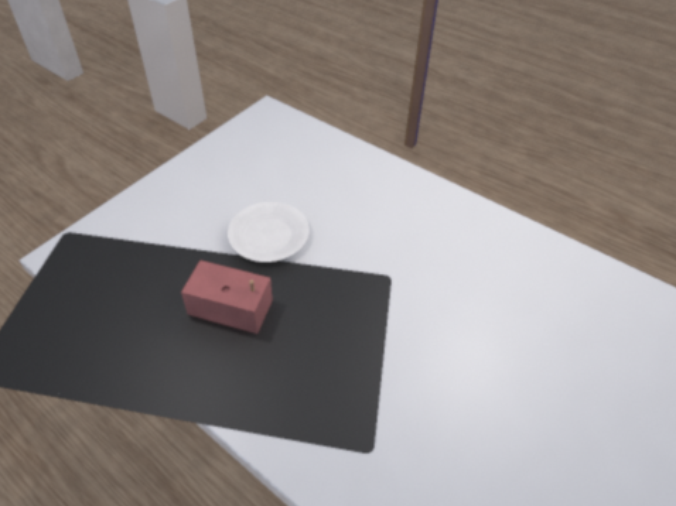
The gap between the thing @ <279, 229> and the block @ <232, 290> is 57mm.
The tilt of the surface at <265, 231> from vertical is 90 deg.
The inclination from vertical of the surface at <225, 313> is 0 deg.
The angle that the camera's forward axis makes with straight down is 41 deg.
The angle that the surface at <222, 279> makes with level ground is 1 deg.
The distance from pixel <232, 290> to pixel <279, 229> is 191mm.
